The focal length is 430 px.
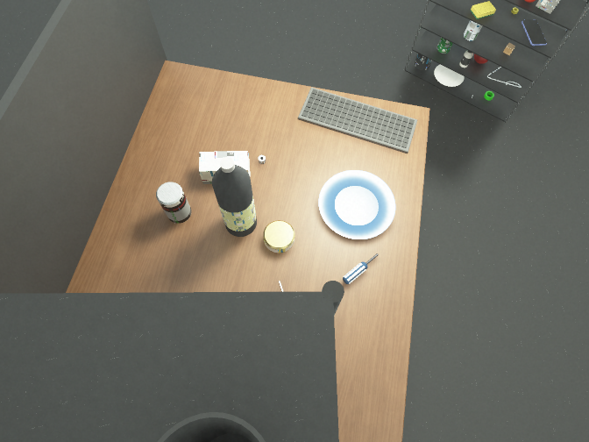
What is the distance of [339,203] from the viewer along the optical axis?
124.4 centimetres

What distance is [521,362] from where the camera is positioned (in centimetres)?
173.2

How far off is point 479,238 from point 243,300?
70.30 inches

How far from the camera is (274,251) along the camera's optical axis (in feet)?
3.846

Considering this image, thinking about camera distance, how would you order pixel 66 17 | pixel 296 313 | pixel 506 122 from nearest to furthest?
pixel 296 313, pixel 66 17, pixel 506 122

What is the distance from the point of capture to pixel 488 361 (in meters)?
1.733

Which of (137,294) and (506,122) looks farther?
(506,122)

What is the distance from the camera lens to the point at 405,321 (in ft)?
3.649

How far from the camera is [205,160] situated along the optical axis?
1.215 meters

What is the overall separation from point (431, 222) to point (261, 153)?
3.336 feet

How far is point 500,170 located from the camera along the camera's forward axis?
2.106 meters

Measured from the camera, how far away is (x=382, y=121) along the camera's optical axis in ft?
4.441

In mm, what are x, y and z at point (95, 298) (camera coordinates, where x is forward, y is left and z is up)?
(411, 183, -71)

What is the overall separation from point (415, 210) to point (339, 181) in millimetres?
234

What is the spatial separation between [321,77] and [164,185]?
1.457 meters

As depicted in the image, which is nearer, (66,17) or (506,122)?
(66,17)

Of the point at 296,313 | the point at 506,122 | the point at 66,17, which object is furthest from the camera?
the point at 506,122

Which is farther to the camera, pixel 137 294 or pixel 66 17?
pixel 66 17

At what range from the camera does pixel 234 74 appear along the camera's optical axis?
1436 millimetres

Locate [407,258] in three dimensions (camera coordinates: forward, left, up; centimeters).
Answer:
(118.3, -31.0, -10.2)

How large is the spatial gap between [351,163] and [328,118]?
168mm

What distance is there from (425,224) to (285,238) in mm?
1031

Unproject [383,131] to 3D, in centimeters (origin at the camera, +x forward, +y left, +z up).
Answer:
(133.5, -27.6, 27.9)
